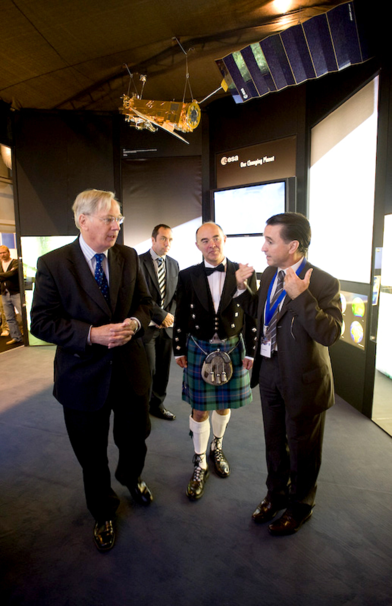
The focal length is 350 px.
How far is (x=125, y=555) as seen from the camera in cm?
182

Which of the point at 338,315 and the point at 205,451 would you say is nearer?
the point at 338,315

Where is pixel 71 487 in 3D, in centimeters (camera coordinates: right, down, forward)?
(-85, 127, 241)

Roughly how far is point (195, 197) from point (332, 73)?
2.86 metres

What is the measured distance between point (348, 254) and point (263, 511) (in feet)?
8.73

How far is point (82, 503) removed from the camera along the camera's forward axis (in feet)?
7.39

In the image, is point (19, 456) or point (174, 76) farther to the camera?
point (174, 76)

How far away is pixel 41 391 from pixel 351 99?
15.4 feet

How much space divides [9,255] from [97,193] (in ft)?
18.8

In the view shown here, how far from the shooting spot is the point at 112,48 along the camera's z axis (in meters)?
4.22

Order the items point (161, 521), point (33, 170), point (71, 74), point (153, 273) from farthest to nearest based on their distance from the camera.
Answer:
point (33, 170)
point (71, 74)
point (153, 273)
point (161, 521)

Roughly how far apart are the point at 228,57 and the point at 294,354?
3.64m

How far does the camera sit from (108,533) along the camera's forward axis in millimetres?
1902

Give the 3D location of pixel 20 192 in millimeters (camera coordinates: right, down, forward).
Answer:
(-3113, -1967, 6230)

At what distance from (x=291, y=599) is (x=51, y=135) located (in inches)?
271

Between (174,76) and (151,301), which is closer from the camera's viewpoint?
(151,301)

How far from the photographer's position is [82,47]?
4191 mm

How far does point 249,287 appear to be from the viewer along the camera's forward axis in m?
2.24

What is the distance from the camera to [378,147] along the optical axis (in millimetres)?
3039

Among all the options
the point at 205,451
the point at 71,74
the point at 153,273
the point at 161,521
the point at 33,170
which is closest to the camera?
the point at 161,521

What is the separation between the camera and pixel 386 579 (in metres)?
1.66

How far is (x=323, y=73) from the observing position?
3.42 metres

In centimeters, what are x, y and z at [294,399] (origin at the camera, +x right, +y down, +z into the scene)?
(50, 49, 179)
